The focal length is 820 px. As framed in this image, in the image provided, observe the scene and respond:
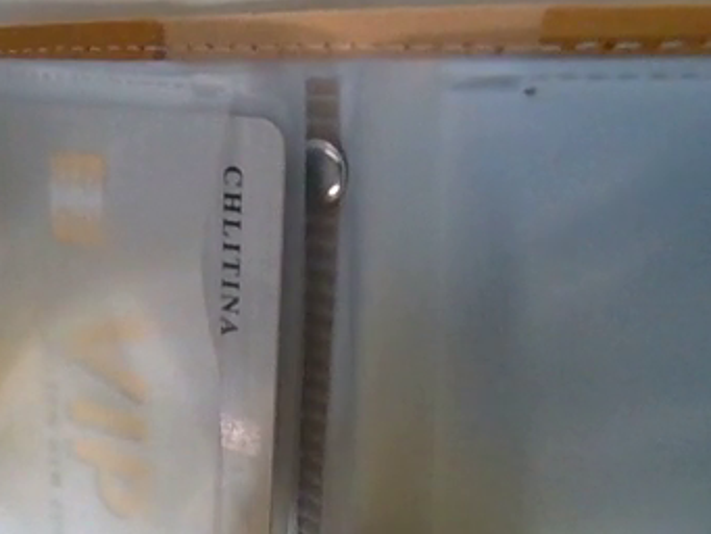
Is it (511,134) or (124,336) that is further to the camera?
(124,336)

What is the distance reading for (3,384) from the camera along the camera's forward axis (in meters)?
0.115

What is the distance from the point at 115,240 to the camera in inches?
3.91

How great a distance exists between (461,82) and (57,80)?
0.053 meters

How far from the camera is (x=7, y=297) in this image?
11.2 cm

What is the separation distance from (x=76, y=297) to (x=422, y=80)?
5.4cm

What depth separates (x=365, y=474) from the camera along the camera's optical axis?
9.1 centimetres

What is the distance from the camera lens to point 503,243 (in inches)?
3.12

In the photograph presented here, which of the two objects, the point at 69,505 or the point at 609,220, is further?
the point at 69,505

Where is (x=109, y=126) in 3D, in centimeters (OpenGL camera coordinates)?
(-3.0, 1.7, -9.7)

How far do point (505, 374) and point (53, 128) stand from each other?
2.50 inches

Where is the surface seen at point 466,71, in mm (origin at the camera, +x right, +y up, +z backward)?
(10, 18, -78)

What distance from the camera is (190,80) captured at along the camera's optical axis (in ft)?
0.300

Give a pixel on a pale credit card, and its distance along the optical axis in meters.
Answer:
(142, 374), 0.101 meters

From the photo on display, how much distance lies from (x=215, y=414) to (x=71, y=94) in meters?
0.044

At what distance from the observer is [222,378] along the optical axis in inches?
3.73

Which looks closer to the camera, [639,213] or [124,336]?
[639,213]

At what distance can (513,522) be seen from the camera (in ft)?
0.281
